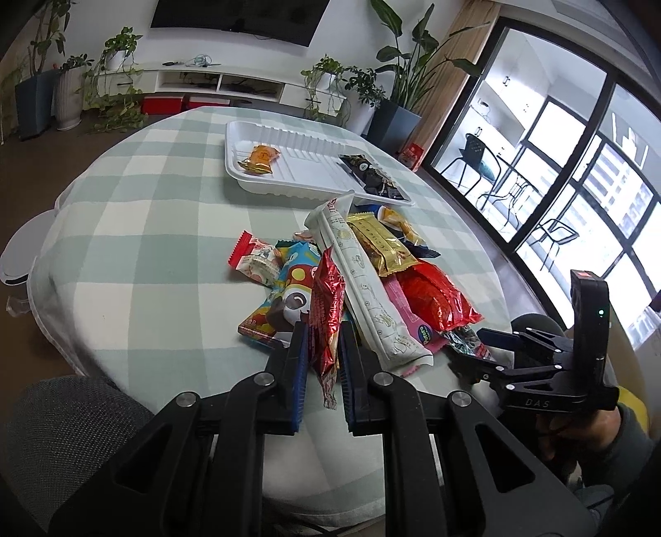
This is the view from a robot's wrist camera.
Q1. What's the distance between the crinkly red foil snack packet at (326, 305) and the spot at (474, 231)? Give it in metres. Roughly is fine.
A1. 2.37 m

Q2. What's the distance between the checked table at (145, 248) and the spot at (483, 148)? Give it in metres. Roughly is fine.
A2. 2.99 m

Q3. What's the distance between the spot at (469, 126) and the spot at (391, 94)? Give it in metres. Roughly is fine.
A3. 1.19 m

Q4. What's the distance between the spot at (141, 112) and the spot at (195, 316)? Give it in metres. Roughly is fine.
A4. 2.19 m

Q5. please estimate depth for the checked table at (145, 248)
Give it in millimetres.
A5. 186 mm

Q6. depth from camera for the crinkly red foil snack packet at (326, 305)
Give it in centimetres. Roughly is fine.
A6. 11 cm

